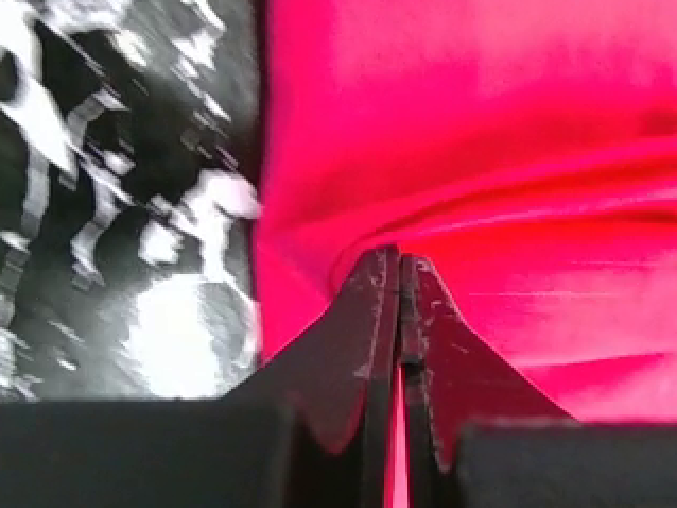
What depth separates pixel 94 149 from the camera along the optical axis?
0.153 m

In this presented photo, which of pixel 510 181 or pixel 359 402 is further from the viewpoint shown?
pixel 510 181

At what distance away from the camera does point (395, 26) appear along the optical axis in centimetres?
14.7

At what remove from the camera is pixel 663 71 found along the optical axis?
0.574ft

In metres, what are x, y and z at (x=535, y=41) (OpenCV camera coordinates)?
(0.039, -0.042, 0.158)

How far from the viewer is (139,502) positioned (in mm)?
34

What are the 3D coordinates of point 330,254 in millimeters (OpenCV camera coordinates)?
(-1, 0, 159)

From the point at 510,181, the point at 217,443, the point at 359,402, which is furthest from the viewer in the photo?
the point at 510,181

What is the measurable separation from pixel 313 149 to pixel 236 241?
2.9cm

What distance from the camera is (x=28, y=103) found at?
5.75 inches

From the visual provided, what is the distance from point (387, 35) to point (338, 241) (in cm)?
4.0

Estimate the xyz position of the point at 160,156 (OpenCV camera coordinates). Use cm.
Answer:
(-3.3, -1.9, 15.8)

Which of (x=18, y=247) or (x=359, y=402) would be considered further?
(x=18, y=247)

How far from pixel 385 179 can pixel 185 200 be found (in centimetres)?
3.9

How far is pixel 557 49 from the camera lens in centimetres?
16.1

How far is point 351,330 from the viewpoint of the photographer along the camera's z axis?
0.105 metres

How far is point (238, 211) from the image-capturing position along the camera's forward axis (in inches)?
6.63

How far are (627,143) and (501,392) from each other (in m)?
0.110

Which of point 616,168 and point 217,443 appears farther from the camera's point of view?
point 616,168

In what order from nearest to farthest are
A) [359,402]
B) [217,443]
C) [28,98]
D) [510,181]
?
[217,443] → [359,402] → [28,98] → [510,181]

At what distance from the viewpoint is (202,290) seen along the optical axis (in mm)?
171

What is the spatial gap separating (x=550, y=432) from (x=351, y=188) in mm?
125
